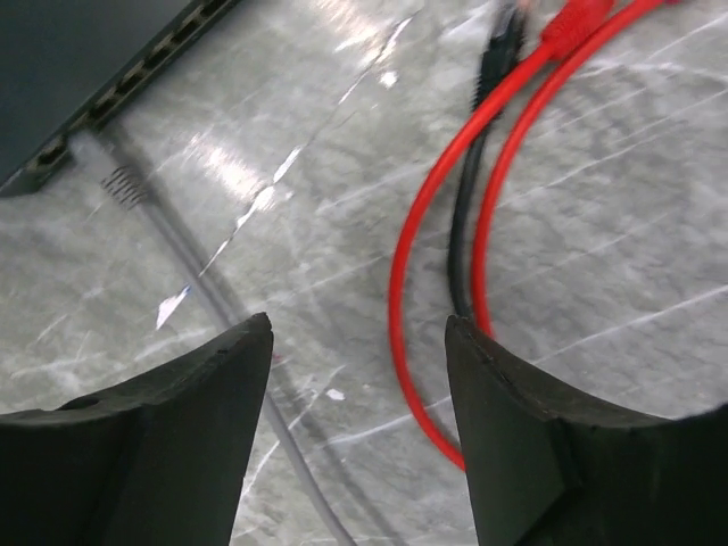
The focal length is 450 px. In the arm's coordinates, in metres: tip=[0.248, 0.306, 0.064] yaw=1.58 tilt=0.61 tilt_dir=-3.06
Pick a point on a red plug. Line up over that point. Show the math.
Red plug: pixel (567, 23)
Where the gripper would land: (367, 282)
Offset right in the image: about 0.070 m
Offset up in the image: about 0.098 m
Image right, in the arm's axes = (cos(yaw), sin(yaw)) = (cos(1.58), sin(1.58)) = (-0.009, 1.000)
Image up, in the arm's axes = (-sin(yaw), cos(yaw)) = (-1.000, -0.009)
Move = offset right * image right + offset up * image up = 0.070 * (-0.009, 1.000) + 0.098 * (-1.000, -0.009) = (-0.099, 0.069) m
Goal = tip + move = (0.248, 0.306) + (-0.099, 0.069) = (0.149, 0.375) m
Length of the move = sqrt((-0.099)^2 + 0.069^2) = 0.121 m
Lined up to begin with (within 0.02 m)? 0.121 >= 0.02, so no
